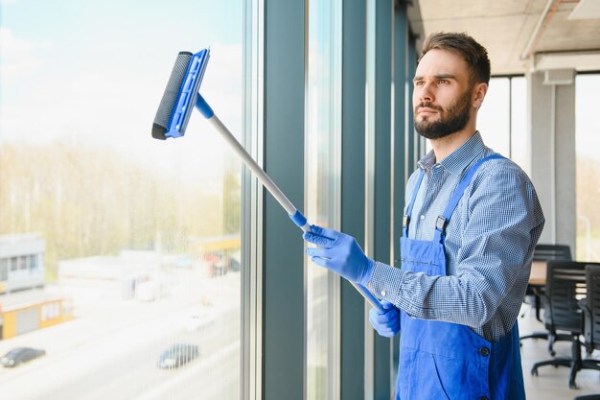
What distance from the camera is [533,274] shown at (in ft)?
17.3

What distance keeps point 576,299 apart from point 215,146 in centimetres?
422

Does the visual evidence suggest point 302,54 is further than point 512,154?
No

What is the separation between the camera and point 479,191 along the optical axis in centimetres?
132

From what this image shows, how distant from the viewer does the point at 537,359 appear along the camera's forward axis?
17.0ft

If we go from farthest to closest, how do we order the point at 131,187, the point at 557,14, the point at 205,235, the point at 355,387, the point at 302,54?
the point at 557,14 > the point at 355,387 > the point at 302,54 > the point at 205,235 > the point at 131,187

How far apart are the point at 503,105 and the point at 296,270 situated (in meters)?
7.82

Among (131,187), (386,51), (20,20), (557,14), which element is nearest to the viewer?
(20,20)

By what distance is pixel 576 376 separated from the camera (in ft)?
15.4

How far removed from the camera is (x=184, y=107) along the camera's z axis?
2.79 feet

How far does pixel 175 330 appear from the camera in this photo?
3.60 ft

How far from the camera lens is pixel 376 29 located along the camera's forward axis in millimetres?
3428

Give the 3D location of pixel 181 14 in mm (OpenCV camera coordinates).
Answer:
(-230, -359, 1127)

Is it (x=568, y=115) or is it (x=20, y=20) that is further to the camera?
(x=568, y=115)

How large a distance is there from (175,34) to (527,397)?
4.05 meters

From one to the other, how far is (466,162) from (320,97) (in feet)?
3.37

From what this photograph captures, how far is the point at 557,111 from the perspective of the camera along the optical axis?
25.6 feet

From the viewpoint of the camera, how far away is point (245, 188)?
4.79 ft

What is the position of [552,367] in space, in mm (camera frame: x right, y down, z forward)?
(2166, 1439, 4980)

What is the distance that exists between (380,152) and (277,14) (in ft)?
6.86

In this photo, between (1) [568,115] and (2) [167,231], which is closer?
(2) [167,231]

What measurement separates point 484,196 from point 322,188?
3.86 ft

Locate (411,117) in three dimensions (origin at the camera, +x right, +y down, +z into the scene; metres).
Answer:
(1.15, -0.85, 5.98)
